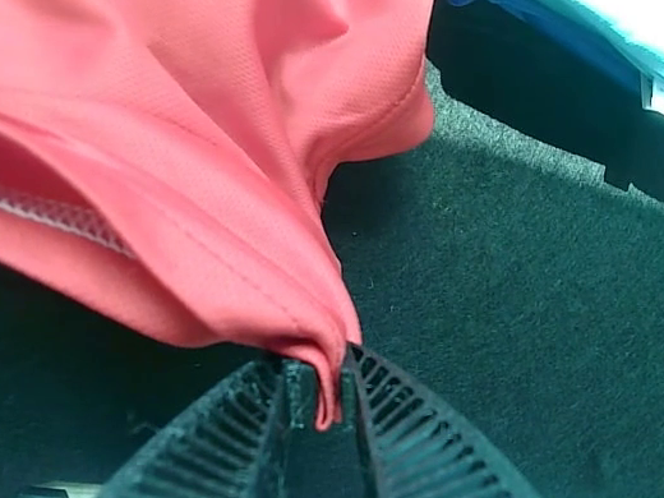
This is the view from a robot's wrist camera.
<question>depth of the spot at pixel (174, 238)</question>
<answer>roughly 0.129 metres</answer>
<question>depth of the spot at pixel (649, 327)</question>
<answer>roughly 0.264 metres</answer>
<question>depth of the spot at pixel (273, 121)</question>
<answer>roughly 0.166 metres</answer>
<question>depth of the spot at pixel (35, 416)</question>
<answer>roughly 0.215 metres</answer>
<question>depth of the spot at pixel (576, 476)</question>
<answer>roughly 0.257 metres</answer>
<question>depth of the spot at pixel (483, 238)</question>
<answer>roughly 0.246 metres</answer>
